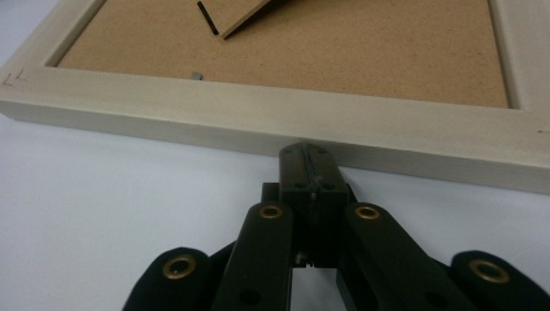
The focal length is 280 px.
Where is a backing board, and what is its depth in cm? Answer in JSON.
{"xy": [337, 46], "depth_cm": 17.8}
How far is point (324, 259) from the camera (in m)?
0.08
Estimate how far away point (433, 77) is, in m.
0.16
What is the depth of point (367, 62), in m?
0.17
